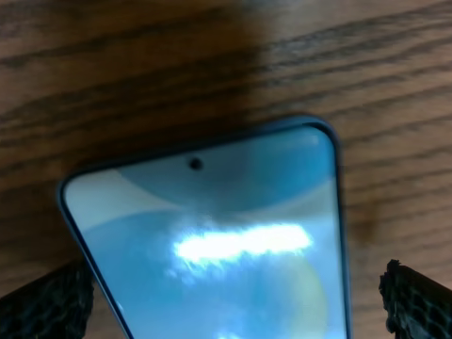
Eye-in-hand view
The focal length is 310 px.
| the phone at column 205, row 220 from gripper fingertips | 2.3 centimeters. |
